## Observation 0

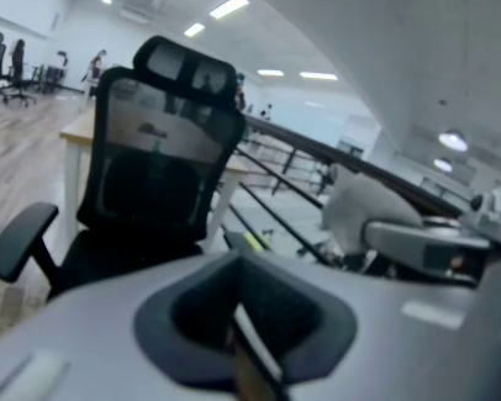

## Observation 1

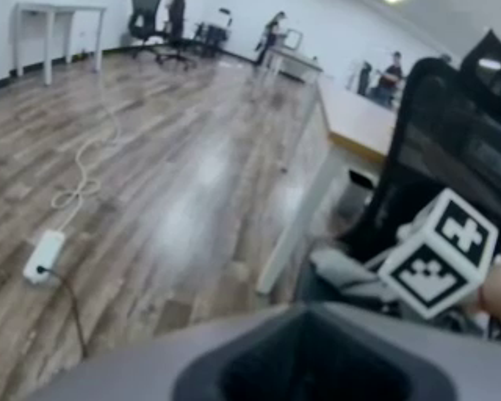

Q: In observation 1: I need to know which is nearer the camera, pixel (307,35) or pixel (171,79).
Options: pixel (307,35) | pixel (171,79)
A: pixel (171,79)
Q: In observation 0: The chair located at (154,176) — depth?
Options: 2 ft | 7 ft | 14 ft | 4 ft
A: 2 ft
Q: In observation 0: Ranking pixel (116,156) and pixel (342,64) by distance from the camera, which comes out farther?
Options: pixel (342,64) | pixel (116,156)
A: pixel (342,64)
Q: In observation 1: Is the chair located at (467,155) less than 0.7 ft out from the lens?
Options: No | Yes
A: No
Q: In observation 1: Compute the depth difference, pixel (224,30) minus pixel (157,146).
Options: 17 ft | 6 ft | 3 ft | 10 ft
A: 10 ft
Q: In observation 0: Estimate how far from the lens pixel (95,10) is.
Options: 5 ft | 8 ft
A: 8 ft
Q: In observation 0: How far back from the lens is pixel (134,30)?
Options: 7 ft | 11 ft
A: 11 ft
